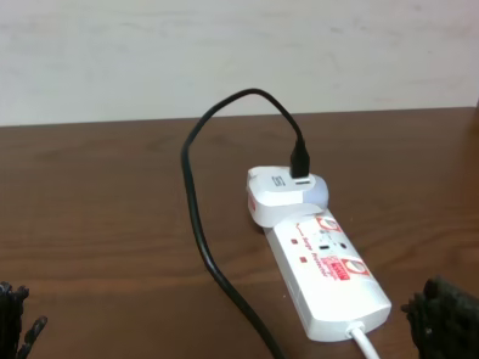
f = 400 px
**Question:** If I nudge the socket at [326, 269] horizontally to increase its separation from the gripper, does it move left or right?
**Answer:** right

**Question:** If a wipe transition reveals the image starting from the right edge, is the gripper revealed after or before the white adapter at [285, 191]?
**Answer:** after

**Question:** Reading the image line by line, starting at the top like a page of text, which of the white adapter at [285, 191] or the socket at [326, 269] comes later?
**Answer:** the socket

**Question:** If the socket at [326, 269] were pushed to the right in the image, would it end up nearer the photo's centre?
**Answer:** no

